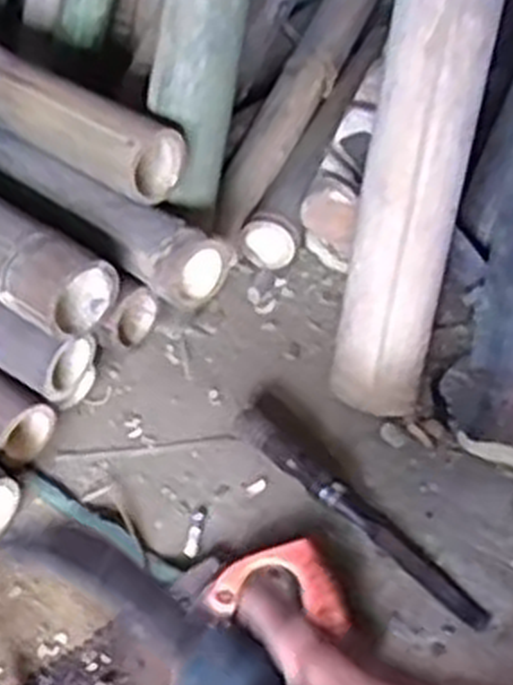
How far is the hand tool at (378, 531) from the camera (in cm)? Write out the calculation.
Opposite edges: (239, 413), (489, 626)
Real size across the view ≈ 25.0 cm
Size in the image = sqrt((489 - 239)^2 + (626 - 413)^2) = 328 px
Focal length ≈ 1040 px
Distance from the camera = focal length * real size / size in the image = 1040 * 25.0 / 328 = 79.3 cm
